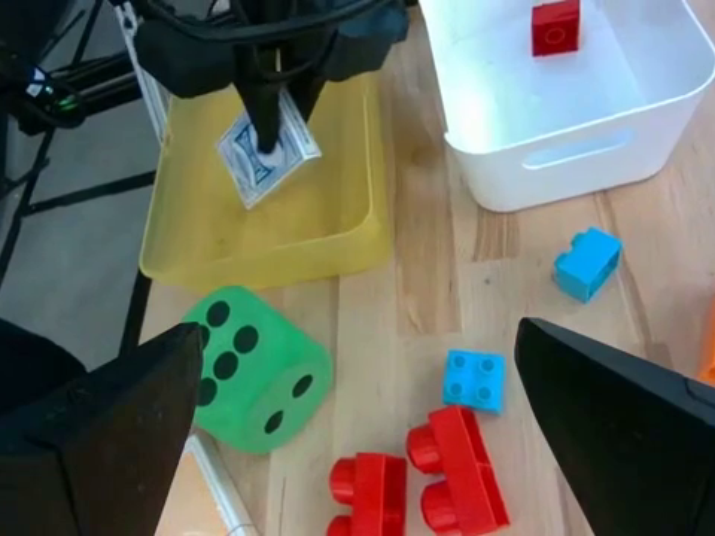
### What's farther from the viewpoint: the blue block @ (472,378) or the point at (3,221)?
the point at (3,221)

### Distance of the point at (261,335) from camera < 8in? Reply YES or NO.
NO

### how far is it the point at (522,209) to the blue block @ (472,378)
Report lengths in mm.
127mm

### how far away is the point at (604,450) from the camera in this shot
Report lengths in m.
0.083m

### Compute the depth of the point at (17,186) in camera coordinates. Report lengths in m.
2.214m

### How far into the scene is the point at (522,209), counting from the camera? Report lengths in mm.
342mm

